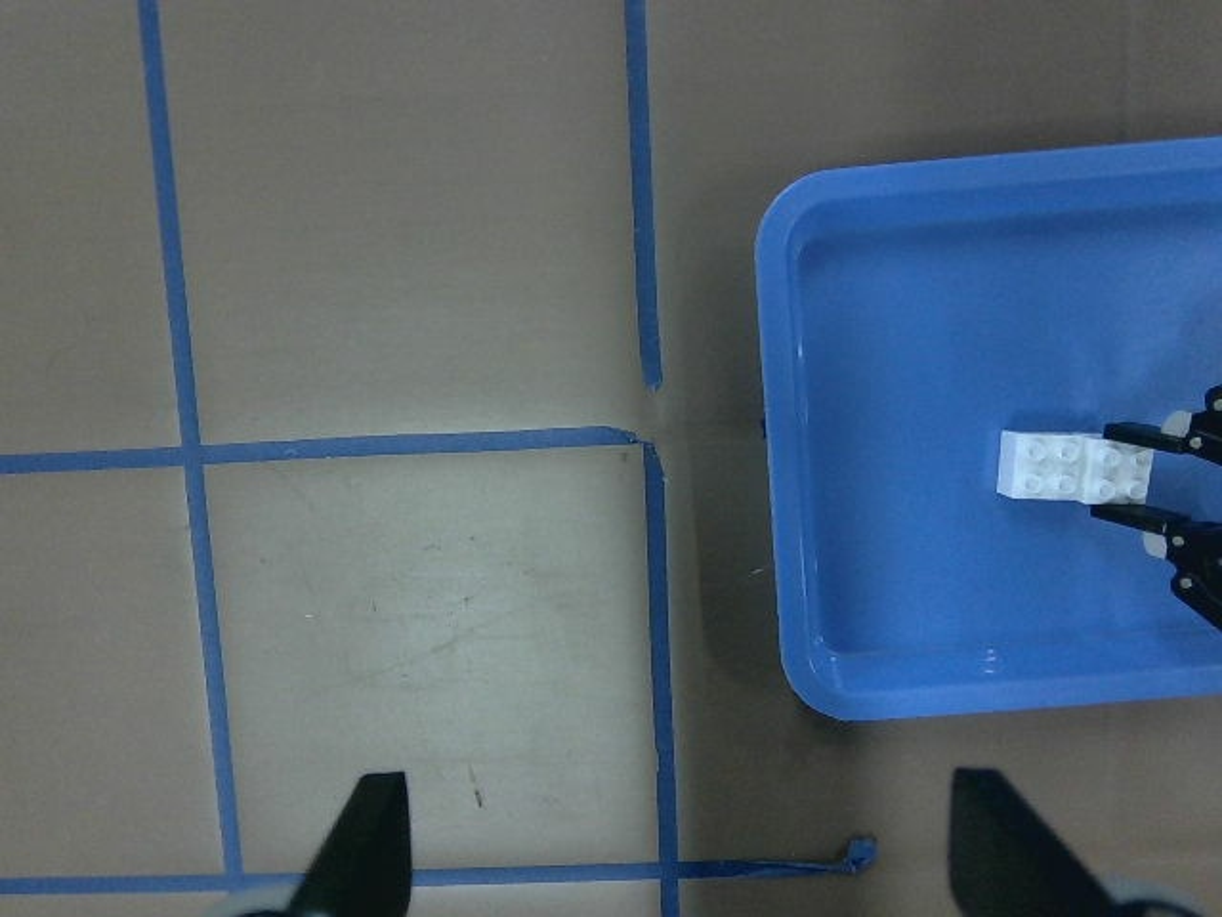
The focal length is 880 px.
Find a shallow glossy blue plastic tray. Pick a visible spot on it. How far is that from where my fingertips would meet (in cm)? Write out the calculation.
Where the fingertips would meet: at (684, 779), depth ≈ 16.0 cm
Shallow glossy blue plastic tray: at (898, 344), depth ≈ 44.6 cm
Forward = object depth - fingertip depth = 44.6 - 16.0 = 28.6 cm
Right of the fingertips ≈ 12.9 cm
Down from the fingertips ≈ -11.5 cm
Straight-line distance = sqrt(forward^2 + right^2 + down^2) = sqrt(28.6^2 + 12.9^2 + (-11.5)^2) = 33.4 cm
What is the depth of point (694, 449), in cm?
45.5
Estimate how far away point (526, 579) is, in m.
0.465
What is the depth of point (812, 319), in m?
0.445
